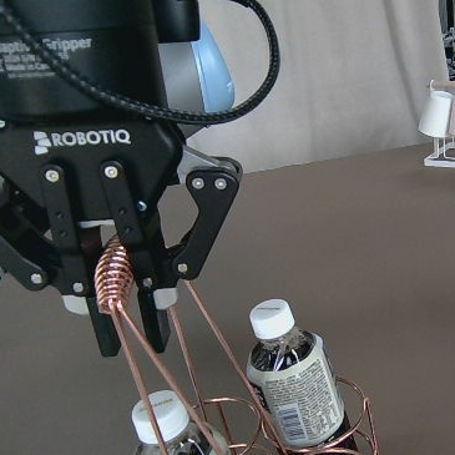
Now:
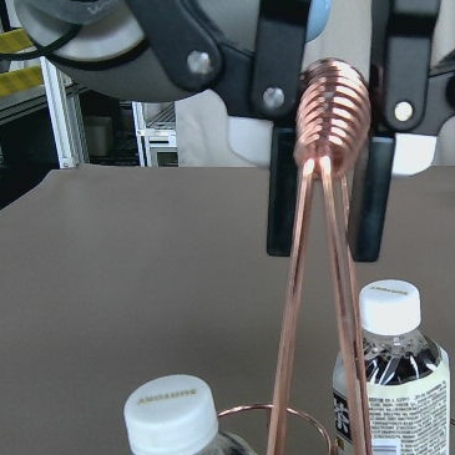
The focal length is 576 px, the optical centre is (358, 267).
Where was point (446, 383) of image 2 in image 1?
[320, 360]
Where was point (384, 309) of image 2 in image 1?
[267, 322]
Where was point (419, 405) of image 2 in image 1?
[302, 379]
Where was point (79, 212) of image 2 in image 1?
hidden
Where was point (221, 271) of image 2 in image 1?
[212, 281]
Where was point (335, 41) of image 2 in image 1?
[302, 38]
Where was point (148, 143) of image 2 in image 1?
hidden
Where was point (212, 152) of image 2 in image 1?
hidden
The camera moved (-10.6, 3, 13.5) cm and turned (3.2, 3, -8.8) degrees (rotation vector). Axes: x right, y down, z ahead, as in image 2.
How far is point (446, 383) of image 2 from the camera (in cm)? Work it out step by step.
Match in image 1: (320, 360)
Lens distortion: small
Corrected for the turn = (320, 360) rotated by (-3.2, -3, 8.8) degrees = (273, 384)
Parallax in x = 273 - 446 = -173 px
Pixels from centre = 273 - 358 = -85 px
Depth = (focal length * move right - pixels from centre * move ahead) / parallax = (576 * (-10.6) - (-85) * 13.5) / (-173) = (-6105.6 - (-1147.5)) / (-173) = -4958.1 / (-173) = 28.7 cm
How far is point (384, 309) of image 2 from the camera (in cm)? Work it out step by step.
Match in image 1: (267, 322)
Lens distortion: small
Corrected for the turn = (267, 322) rotated by (-3.2, -3, 8.8) degrees = (225, 338)
Parallax in x = 225 - 384 = -159 px
Pixels from centre = 225 - 358 = -133 px
Depth = (focal length * move right - pixels from centre * move ahead) / parallax = (576 * (-10.6) - (-133) * 13.5) / (-159) = (-6105.6 - (-1795.5)) / (-159) = -4310.1 / (-159) = 27.1 cm
